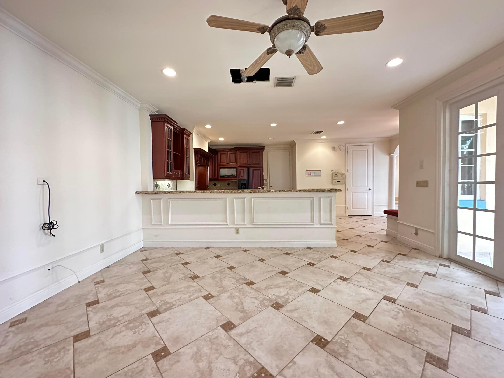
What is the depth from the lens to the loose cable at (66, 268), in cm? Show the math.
Edges: (48, 268), (80, 281)
True size across the line of sight ≈ 39.7 cm
Size in the image = √((80 - 48)² + (281 - 268)²) = 35 px
Focal length ≈ 200 px
Distance = focal length · true size / size in the image = 200 · 39.7 / 35 = 226.9 cm
